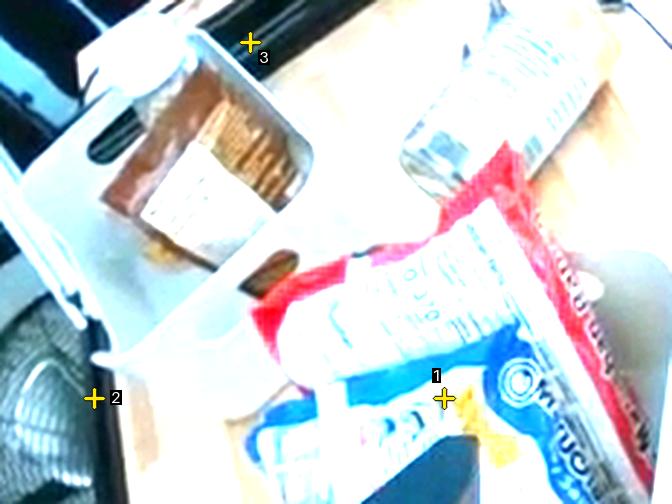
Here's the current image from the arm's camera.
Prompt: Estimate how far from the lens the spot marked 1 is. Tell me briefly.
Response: Maybe 29.6 cm.

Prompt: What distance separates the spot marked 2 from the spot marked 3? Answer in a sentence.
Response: It comes to 24.9 cm.

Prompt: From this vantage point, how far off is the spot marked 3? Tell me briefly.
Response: 65.3 cm from the camera.

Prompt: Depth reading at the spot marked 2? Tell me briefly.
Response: Depth: 56.5 cm.

